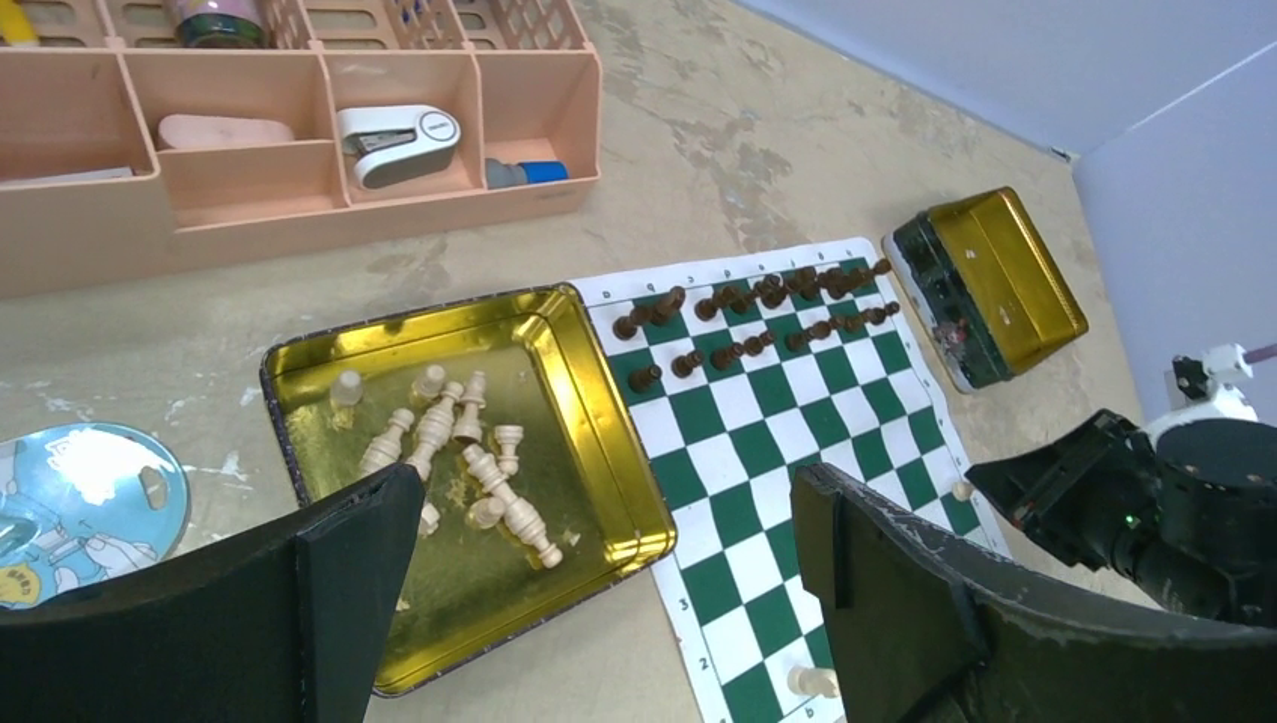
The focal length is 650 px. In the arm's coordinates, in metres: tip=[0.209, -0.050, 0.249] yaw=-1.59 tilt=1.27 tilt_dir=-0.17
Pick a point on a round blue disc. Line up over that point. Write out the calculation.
Round blue disc: at (83, 503)
Spot straight below the gripper: (431, 572)
Error right in the picture ~ -0.154 m
Error up in the picture ~ 0.021 m
Picture right, in the arm's axes = (cos(yaw), sin(yaw)) = (cos(-1.59), sin(-1.59)) = (-0.019, -1.000)
Picture up, in the arm's axes = (-sin(yaw), cos(yaw)) = (1.000, -0.019)
Move = error right * picture right + error up * picture up = -0.154 * (-0.019, -1.000) + 0.021 * (1.000, -0.019) = (0.024, 0.154) m
Goal = tip + move = (0.209, -0.050) + (0.024, 0.154) = (0.233, 0.104) m
Distance to move = sqrt(0.024**2 + 0.154**2) = 0.156 m
Already lined up (within 0.02 m)? 0.156 >= 0.02, so no
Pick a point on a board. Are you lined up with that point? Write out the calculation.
Board: at (753, 439)
Spot straight below the gripper: (431, 572)
Error right in the picture ~ 0.215 m
Error up in the picture ~ 0.103 m
Picture right, in the arm's axes = (cos(yaw), sin(yaw)) = (cos(-1.59), sin(-1.59)) = (-0.019, -1.000)
Picture up, in the arm's axes = (-sin(yaw), cos(yaw)) = (1.000, -0.019)
Move = error right * picture right + error up * picture up = 0.215 * (-0.019, -1.000) + 0.103 * (1.000, -0.019) = (0.099, -0.217) m
Goal = tip + move = (0.209, -0.050) + (0.099, -0.217) = (0.308, -0.267) m
Distance to move = sqrt(0.099**2 + (-0.217)**2) = 0.239 m
Lined up (within 0.02 m)? 0.239 >= 0.02, so no
